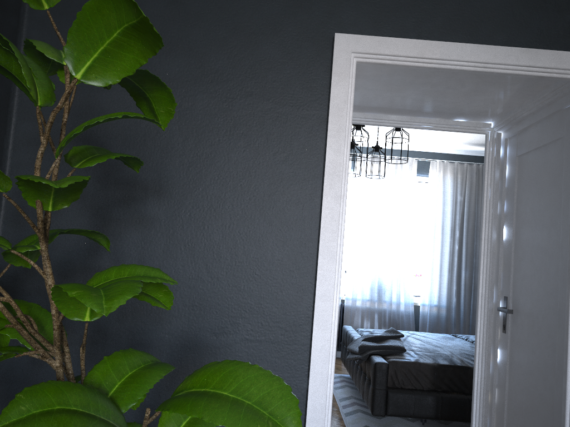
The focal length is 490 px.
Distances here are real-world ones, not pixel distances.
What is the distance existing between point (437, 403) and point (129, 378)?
3.25 m

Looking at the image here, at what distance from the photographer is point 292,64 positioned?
215 cm

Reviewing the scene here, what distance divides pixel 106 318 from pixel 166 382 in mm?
369

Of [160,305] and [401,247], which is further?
[401,247]

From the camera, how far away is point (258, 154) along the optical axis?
212 centimetres

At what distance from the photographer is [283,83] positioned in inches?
84.5

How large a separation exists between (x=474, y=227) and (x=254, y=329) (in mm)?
5301

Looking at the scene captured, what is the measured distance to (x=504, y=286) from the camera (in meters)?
2.88

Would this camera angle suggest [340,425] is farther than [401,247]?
No

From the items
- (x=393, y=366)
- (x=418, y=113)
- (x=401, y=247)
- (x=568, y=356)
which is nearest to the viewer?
(x=568, y=356)

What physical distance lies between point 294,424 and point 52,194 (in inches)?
25.3

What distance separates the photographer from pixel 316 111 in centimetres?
214

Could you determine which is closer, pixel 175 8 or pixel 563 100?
pixel 175 8

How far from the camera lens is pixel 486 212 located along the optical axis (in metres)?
3.04

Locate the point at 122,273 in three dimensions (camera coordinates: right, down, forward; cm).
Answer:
(-35, 11, 107)

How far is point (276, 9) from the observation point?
2171 mm

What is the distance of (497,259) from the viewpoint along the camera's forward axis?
2969 mm

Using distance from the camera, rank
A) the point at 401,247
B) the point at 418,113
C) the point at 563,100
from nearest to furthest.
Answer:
the point at 563,100
the point at 418,113
the point at 401,247

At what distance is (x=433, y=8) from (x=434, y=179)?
4.77m

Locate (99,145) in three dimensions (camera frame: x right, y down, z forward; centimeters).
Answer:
(-80, -33, 212)

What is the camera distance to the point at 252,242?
2.10 metres

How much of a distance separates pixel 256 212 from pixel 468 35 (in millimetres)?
1212

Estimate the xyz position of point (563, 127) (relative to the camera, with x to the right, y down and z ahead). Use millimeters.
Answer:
(1350, -459, 2397)
